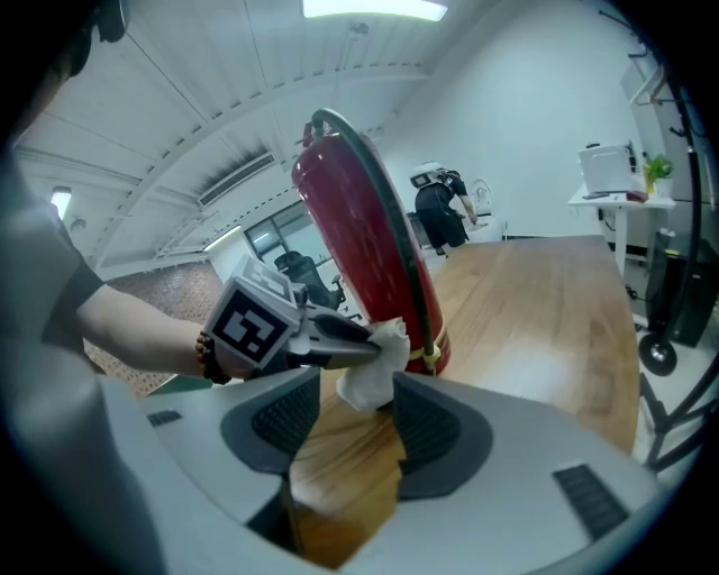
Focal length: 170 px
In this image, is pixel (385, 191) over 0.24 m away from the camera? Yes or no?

No.

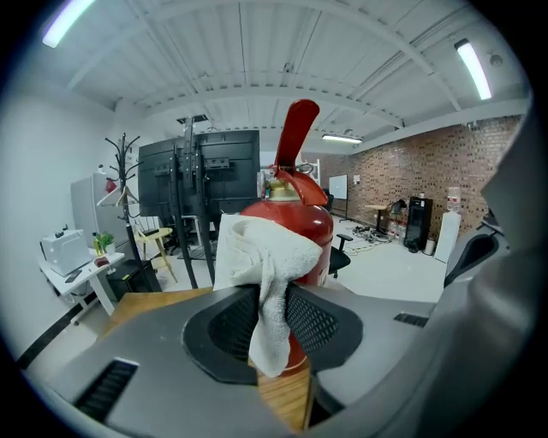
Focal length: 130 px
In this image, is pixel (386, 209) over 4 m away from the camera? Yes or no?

No.

